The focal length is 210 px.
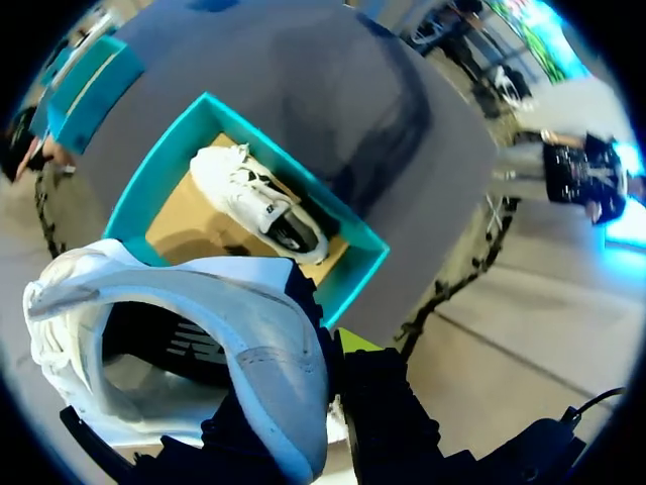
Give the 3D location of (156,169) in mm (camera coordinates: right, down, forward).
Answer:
(-265, -127, 252)

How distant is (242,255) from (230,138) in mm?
235

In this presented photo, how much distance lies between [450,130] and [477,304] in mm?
1147

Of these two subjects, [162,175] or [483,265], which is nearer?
[162,175]

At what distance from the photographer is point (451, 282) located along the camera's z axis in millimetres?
1440

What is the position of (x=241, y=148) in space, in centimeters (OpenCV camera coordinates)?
(-12.9, -16.1, 30.3)

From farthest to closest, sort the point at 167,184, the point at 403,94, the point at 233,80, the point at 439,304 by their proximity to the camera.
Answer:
the point at 439,304, the point at 403,94, the point at 233,80, the point at 167,184

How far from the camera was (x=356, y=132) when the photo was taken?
16.35 inches

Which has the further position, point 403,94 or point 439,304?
point 439,304

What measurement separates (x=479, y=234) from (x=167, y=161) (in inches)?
80.01

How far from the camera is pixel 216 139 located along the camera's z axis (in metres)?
0.354

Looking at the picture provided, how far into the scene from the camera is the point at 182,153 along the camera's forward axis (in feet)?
0.952

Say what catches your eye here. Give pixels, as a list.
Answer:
- white shoe (203,334)

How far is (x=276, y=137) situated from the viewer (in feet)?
1.260

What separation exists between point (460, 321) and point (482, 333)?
0.200 m

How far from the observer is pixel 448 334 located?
104.7cm

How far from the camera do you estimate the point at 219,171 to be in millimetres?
294

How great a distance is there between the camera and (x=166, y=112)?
1.052ft
